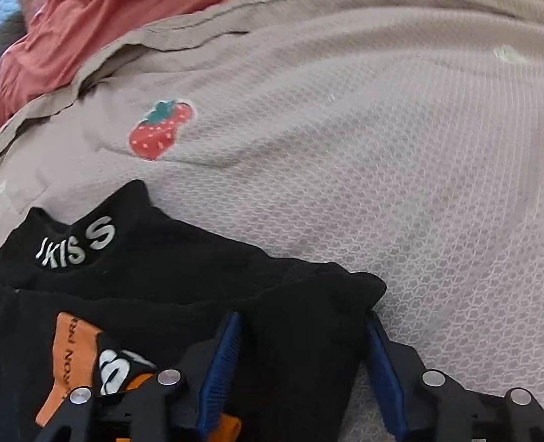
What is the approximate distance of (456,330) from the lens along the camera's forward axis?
0.093m

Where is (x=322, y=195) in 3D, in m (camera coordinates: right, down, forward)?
(0.023, -0.012, 0.143)

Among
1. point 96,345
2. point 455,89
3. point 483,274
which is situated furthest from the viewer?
point 455,89

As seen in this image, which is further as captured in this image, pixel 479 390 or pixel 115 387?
pixel 115 387

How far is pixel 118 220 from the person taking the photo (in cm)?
16.5

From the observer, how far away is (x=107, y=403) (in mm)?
66

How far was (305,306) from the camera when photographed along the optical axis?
104 mm

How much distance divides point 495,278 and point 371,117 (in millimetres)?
107

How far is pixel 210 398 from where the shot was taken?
70 millimetres

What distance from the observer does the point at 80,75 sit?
31.4cm

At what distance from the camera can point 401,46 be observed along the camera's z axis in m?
0.188

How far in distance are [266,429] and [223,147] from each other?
0.148 m

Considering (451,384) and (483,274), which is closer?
(451,384)

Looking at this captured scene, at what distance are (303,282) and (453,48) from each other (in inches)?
8.26

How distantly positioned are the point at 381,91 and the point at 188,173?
0.126m

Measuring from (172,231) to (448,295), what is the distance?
130 mm

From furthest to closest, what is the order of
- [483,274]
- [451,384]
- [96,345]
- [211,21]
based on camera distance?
[211,21], [96,345], [483,274], [451,384]

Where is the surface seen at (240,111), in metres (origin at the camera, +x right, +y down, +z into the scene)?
(-0.022, -0.072, 0.194)

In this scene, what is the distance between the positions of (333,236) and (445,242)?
48 mm

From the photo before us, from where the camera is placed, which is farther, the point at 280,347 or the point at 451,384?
the point at 280,347

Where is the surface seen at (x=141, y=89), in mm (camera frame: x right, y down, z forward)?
(-132, -132, 270)

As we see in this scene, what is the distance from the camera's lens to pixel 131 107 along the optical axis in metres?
0.253

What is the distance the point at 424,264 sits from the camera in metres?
0.111
